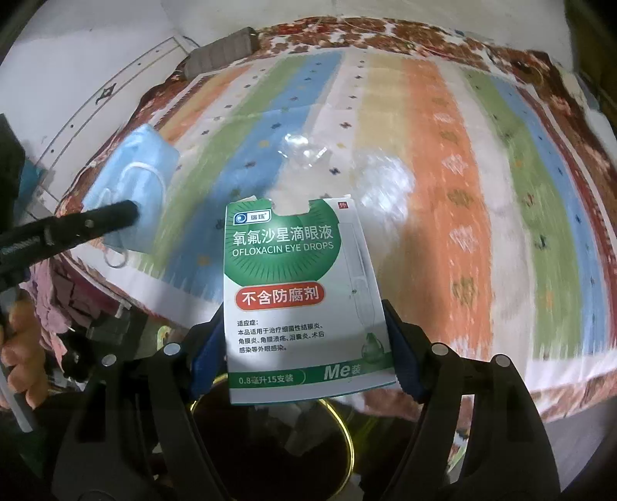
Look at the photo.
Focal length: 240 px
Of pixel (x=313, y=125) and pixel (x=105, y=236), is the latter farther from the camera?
No.
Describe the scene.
A gripper with dark jaws holds a green-and-white box of ofloxacin eye drops in front of a surface covered with a colourful cloth. Some crumpled clear plastic lies on the cloth, and a light blue face mask is at the left. A hand is partly visible at the left edge.
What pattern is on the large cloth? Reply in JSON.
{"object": "large cloth", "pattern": "multicoloured stripes with small stars"}
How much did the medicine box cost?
I can't tell what it cost, as no price is visible in the photo.
